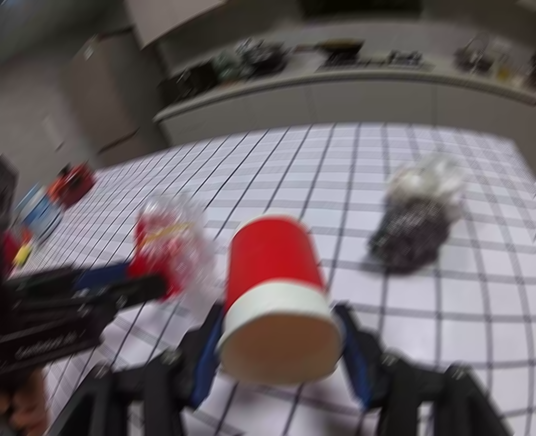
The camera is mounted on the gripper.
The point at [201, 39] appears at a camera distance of 1766 mm.
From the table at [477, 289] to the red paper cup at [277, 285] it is 173 mm.
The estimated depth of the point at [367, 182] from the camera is 273 mm.
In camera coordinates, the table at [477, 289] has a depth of 137 mm.
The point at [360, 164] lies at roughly 307 mm from the camera.
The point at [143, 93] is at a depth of 1870 mm.
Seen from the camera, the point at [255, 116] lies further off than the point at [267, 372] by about 1528 mm.
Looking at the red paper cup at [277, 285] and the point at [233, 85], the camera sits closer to the red paper cup at [277, 285].
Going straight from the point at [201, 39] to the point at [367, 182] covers 2321 mm.
